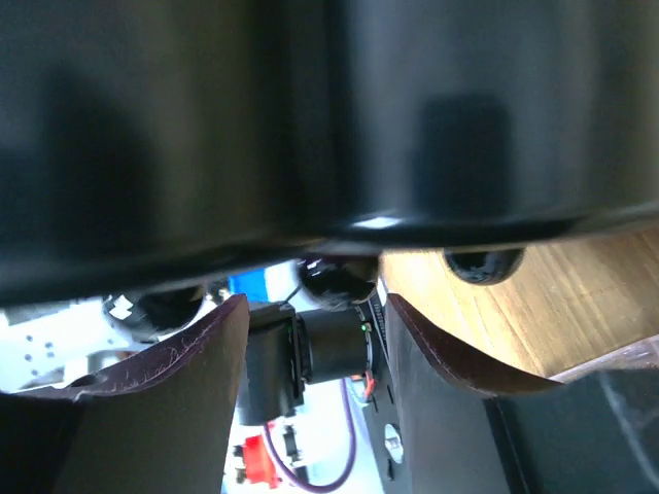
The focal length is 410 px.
lens-to-dark knob at (x=335, y=280) distance: 0.135 m
pixel (x=361, y=414) camera depth: 0.409 m
pixel (x=394, y=319) z-depth: 0.125 m
pixel (x=361, y=414) ↔ the dark knob at (x=335, y=280) distance: 0.317 m
3D dist pixel (x=394, y=319) to pixel (x=289, y=373): 0.203 m
pixel (x=69, y=310) distance from pixel (x=15, y=416): 0.459 m
pixel (x=176, y=451) distance from lens: 0.080 m
camera depth of pixel (x=69, y=310): 0.428 m
